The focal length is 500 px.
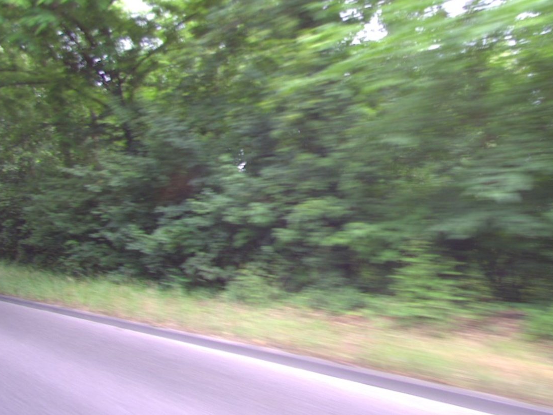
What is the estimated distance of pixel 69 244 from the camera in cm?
1544

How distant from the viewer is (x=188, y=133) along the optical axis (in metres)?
10.2

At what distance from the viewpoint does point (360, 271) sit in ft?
27.4

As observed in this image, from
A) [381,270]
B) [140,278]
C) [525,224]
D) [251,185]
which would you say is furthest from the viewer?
[140,278]

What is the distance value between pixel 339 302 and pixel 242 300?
8.35ft

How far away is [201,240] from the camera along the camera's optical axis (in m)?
11.4

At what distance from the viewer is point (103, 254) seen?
1333 cm

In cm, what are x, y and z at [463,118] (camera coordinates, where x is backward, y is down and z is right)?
(-713, -126, 273)

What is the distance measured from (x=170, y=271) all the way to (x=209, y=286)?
98 cm

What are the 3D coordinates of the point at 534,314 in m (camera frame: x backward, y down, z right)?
(-6.45, 1.42, 3.51)

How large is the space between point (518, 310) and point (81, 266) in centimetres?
1104

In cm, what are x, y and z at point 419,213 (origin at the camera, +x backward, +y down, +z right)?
(-770, 9, 225)

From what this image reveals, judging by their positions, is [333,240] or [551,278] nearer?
[551,278]

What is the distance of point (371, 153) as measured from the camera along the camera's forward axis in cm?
858

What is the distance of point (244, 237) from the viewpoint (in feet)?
33.3

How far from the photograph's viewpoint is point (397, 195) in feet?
30.0

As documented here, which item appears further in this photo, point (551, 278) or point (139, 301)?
point (139, 301)

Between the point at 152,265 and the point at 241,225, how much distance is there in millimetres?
2304

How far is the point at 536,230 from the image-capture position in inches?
273

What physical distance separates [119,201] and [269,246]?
17.4 ft

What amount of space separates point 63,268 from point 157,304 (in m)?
6.80

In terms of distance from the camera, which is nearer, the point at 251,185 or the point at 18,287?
the point at 251,185

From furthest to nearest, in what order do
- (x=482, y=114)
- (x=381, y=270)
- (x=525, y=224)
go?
1. (x=381, y=270)
2. (x=482, y=114)
3. (x=525, y=224)
